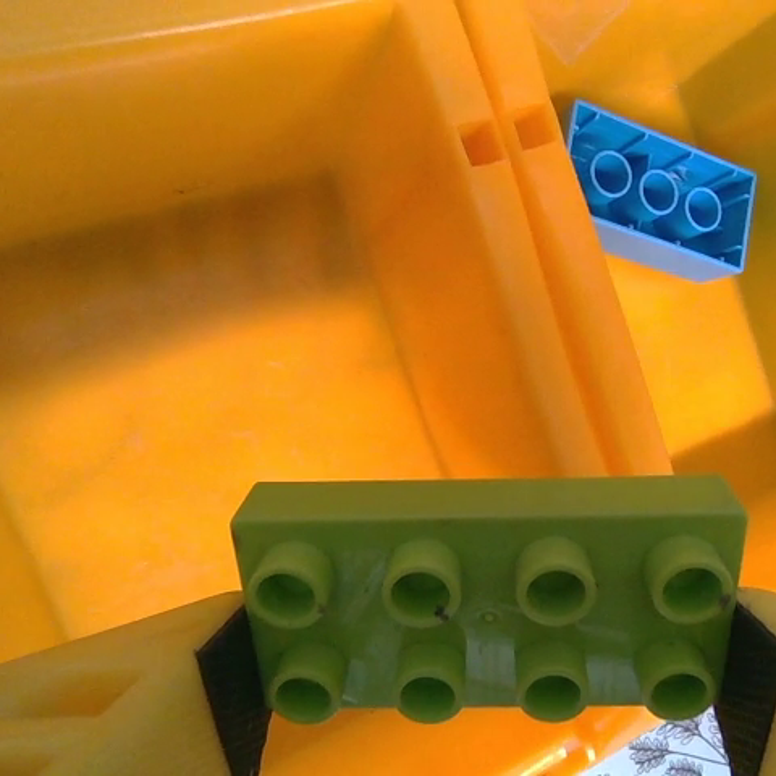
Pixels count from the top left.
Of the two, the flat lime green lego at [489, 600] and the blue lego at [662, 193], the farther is the blue lego.
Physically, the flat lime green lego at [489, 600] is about 61 millimetres in length.
